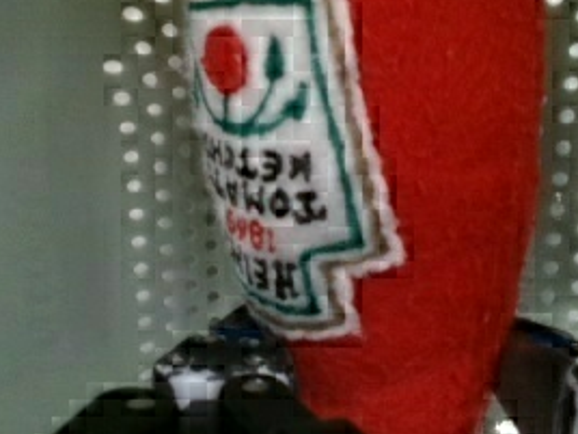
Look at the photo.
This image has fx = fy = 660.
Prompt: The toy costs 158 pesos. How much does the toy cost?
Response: The toy costs 158 pesos.

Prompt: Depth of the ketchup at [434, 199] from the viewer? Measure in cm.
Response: 12.6 cm

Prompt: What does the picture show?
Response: A close-up of a red, fuzzy ketchup bottle with a Heinz label, in front of a pale surface with rows of small dots.

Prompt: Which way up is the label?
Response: The label is upside down.

